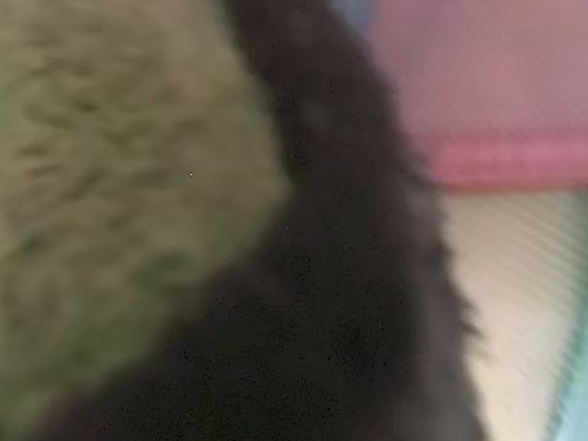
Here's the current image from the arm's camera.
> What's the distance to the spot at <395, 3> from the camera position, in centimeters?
I'd estimate 13.6 cm.
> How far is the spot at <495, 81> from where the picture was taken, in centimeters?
Depth: 14.5 cm.
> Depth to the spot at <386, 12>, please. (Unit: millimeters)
I'd estimate 136 mm.
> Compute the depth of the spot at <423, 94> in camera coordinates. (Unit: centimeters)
Close to 14.2 cm.
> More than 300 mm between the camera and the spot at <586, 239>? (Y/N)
N
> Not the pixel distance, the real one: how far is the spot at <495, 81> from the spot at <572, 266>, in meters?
approx 0.045 m
